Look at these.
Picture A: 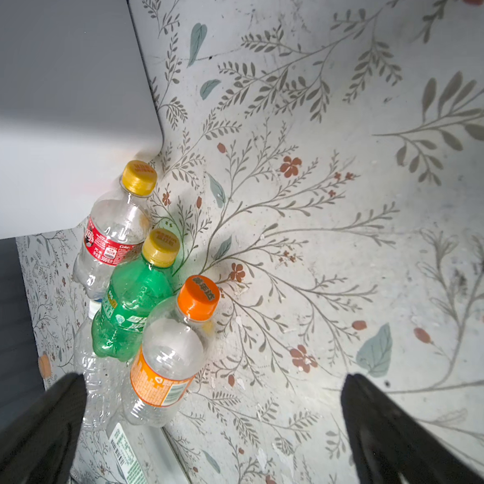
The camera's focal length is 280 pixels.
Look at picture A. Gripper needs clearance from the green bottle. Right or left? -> right
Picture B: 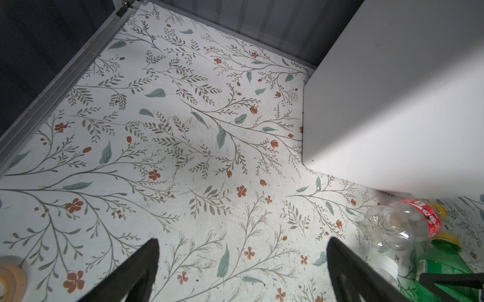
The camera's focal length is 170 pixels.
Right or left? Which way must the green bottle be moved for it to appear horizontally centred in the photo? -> left
